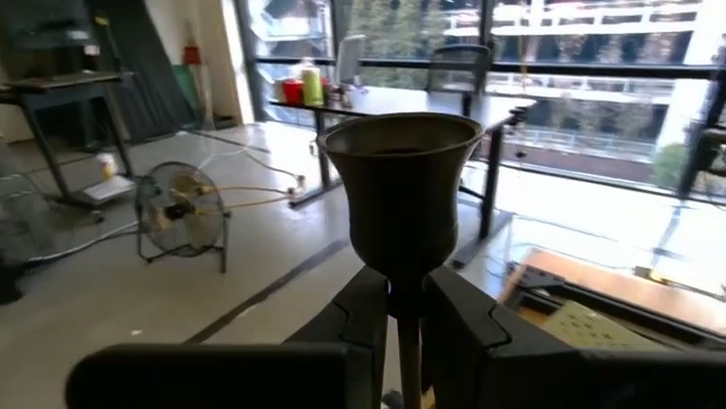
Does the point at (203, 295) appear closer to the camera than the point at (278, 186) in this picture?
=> yes
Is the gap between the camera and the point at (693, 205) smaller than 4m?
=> yes
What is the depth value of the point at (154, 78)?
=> roughly 4.4m
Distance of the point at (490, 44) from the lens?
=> roughly 3.0m
